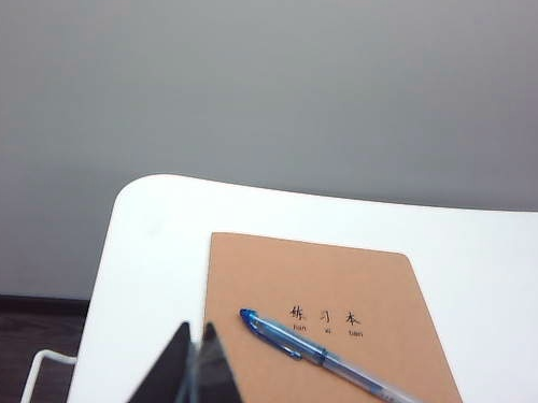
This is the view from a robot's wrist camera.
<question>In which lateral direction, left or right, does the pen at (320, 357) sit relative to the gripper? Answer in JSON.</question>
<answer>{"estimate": "right"}</answer>
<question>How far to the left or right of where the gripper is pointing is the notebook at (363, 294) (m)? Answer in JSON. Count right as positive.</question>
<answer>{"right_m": 0.105}</answer>
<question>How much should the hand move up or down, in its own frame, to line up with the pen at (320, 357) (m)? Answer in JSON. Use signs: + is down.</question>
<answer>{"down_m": 0.210}</answer>
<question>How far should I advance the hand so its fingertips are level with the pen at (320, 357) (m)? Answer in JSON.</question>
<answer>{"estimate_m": 0.160}</answer>
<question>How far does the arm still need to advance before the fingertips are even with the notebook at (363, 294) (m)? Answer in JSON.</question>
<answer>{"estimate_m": 0.226}</answer>
